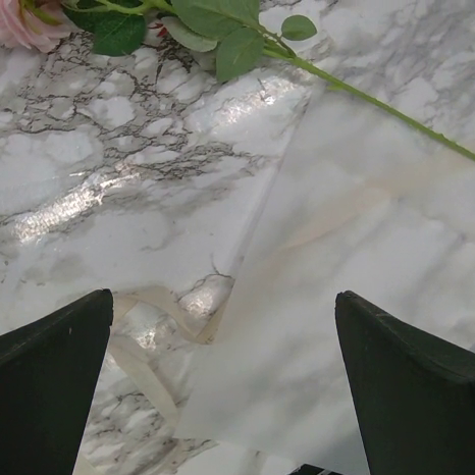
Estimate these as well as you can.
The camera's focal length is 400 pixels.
Q: How far should you strafe to line up with the white wrapping sheet @ column 445, row 240?
(1) left: 0.210m (2) right: 0.210m
A: (2) right: 0.210m
Q: What is the depth gap between the gripper fingertips and the white wrapping sheet @ column 445, row 240, along the approach direction only?
(1) 0.095m (2) 0.328m (3) 0.177m (4) 0.609m
A: (3) 0.177m
Q: What side-to-side motion aligns the claw with the green stem @ column 296, row 61?
(1) left: 0.052m (2) right: 0.052m
A: (2) right: 0.052m
Q: In the direction the gripper is pointing, how far off is the leaf @ column 240, row 51?
(1) 0.208m (2) 0.107m
A: (1) 0.208m
